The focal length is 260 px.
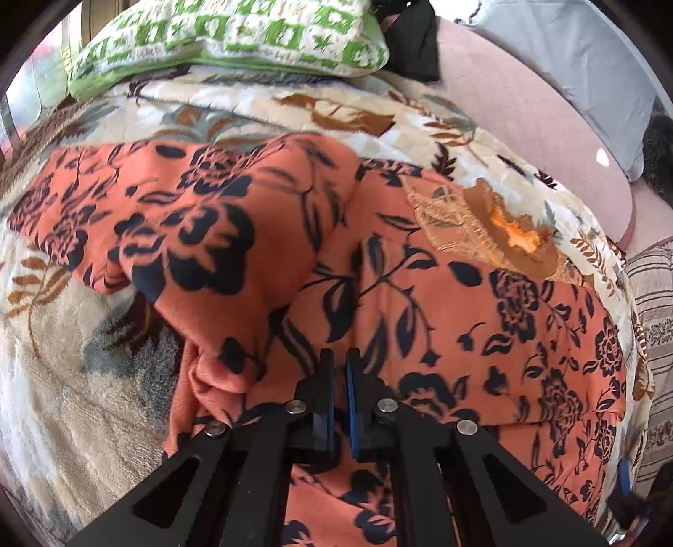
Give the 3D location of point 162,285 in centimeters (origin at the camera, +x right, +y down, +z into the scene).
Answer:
(-4.9, -0.1, 6.2)

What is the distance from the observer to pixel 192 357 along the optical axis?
0.325 ft

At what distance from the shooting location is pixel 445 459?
61mm

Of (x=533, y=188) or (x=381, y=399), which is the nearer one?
(x=381, y=399)

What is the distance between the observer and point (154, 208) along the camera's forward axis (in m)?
0.135

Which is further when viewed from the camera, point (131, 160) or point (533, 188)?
point (533, 188)

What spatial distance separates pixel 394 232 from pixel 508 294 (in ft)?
0.353

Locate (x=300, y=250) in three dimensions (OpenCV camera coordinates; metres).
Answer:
(-0.015, -0.017, 0.109)

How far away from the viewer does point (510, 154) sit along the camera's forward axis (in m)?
0.333

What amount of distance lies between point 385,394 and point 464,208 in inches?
7.78

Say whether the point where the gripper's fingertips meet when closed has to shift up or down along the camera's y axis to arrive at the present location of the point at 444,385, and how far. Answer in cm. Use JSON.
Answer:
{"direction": "down", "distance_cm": 2.0}

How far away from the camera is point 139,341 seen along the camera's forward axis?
0.108 meters

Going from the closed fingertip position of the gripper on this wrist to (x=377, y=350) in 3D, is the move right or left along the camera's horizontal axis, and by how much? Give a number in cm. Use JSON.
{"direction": "right", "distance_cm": 2.3}

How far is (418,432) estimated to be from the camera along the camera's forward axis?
0.065 m

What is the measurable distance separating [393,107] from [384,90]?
63 millimetres

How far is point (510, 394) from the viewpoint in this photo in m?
0.138

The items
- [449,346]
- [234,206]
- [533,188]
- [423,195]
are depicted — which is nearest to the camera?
[234,206]

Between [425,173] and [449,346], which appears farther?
[425,173]

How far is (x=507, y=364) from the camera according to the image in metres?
0.150

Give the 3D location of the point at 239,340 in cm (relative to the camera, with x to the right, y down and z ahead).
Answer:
(-3.1, 1.6, 7.7)

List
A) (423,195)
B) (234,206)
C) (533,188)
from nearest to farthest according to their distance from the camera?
(234,206)
(423,195)
(533,188)

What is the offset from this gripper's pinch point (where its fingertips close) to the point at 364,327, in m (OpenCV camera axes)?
(0.016, -0.014, 0.009)

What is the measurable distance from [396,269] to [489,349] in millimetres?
86

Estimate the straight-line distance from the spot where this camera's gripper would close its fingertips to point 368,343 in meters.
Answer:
0.020

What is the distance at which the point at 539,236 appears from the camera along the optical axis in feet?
0.765

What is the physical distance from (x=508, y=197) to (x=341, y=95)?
0.840ft

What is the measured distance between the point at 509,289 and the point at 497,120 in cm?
34.6
